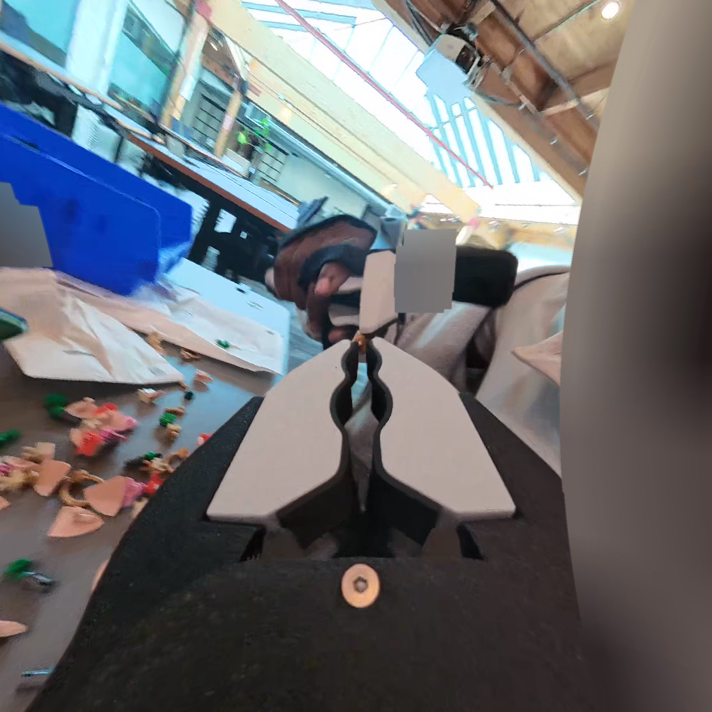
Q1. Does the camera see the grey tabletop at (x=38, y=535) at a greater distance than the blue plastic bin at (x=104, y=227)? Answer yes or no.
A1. No.

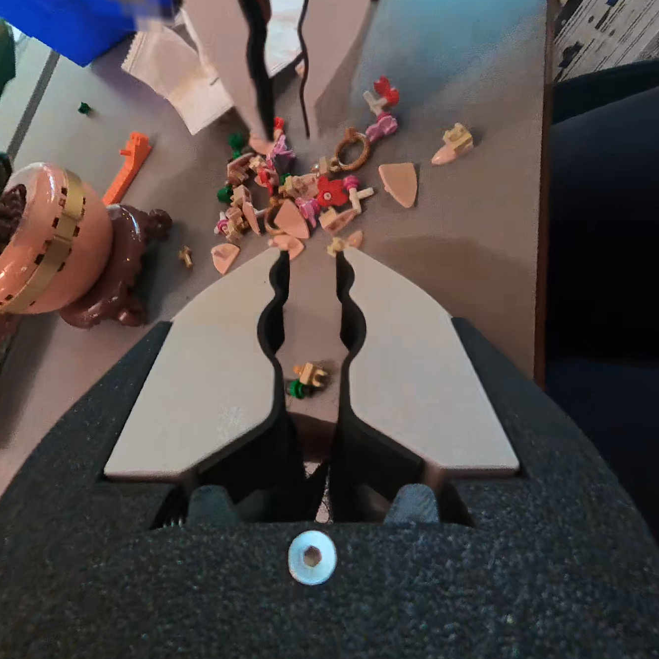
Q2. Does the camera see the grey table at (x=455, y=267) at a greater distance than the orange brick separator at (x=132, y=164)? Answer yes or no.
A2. No.

